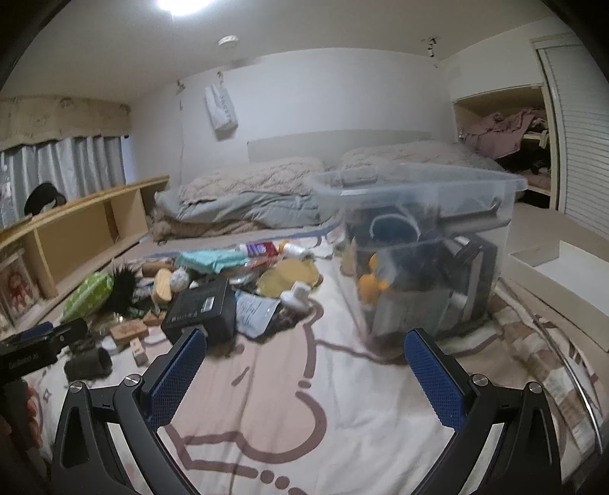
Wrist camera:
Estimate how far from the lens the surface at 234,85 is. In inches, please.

41.9

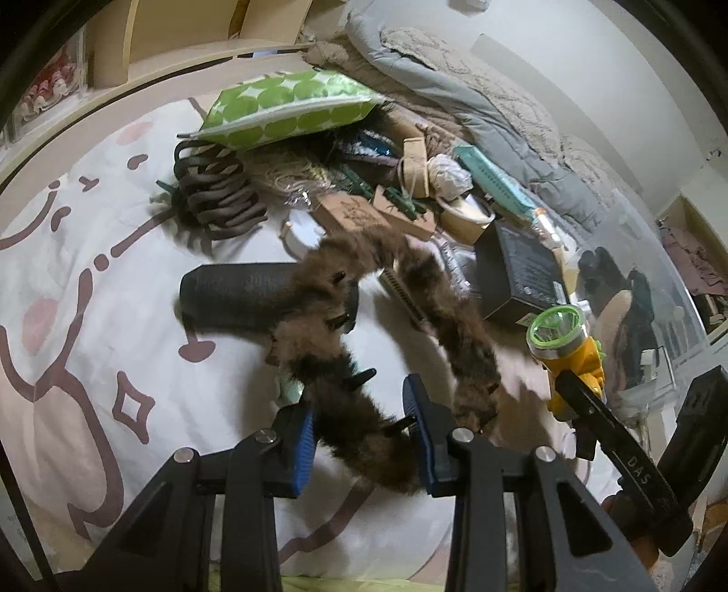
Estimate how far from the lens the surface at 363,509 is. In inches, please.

5.2

